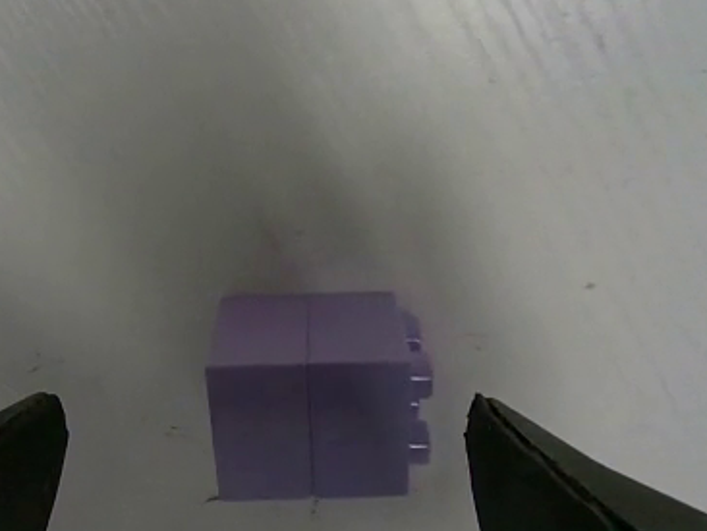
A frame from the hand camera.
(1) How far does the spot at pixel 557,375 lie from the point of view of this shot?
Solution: 0.176 metres
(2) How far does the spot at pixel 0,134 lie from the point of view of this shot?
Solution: 0.150 metres
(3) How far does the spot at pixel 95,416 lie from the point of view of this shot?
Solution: 0.175 metres
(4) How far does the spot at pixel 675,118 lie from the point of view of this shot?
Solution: 0.155 metres
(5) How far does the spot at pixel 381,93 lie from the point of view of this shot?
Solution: 0.151 metres
